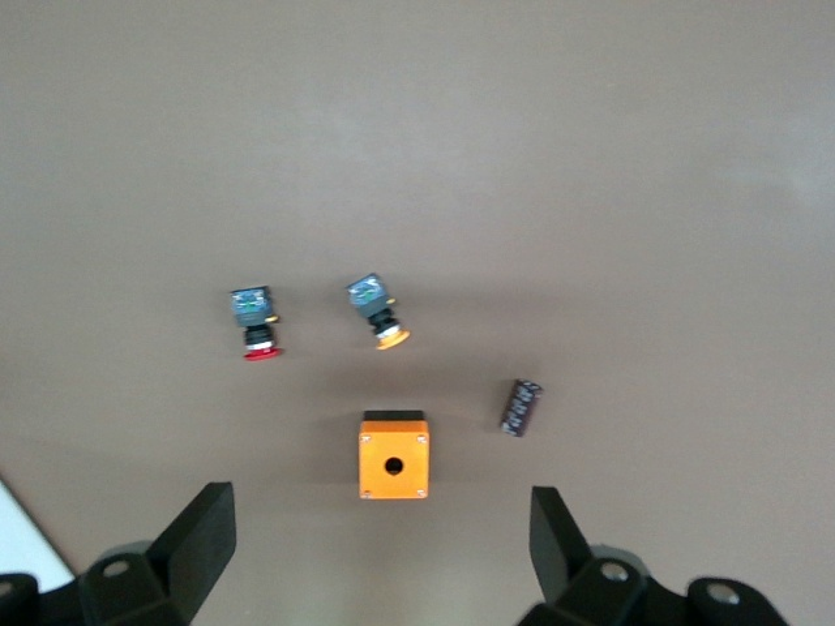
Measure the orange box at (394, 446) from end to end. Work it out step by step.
True size ≈ 9.6 cm
Edges: (394, 411), (394, 498)
Size in pixels = 498 − 411 = 87 px
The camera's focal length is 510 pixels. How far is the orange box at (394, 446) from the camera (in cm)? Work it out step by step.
Depth = focal length × true size ÷ size in pixels = 510 × 9.6 ÷ 87 = 56.3 cm
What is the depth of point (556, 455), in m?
0.618
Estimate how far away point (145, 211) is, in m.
0.533
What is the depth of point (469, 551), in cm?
63.9
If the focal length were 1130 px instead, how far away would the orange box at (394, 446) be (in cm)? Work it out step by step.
Depth = focal length × true size ÷ size in pixels = 1130 × 9.6 ÷ 87 = 124.7 cm
